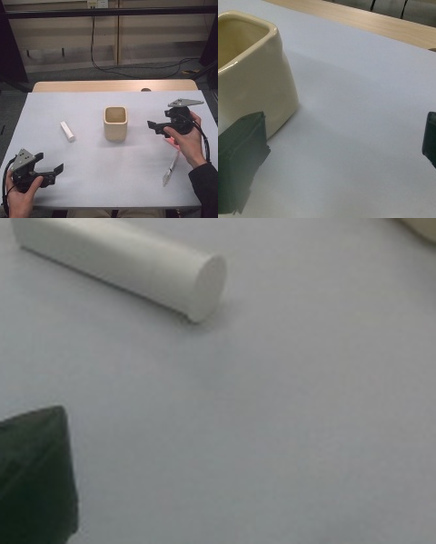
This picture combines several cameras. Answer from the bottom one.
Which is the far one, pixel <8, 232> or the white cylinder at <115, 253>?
pixel <8, 232>
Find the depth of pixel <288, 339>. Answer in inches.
8.5
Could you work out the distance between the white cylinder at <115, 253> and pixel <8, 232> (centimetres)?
6.4
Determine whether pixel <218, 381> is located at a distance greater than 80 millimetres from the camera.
Yes.
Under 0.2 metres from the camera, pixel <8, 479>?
Yes.
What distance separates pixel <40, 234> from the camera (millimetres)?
229
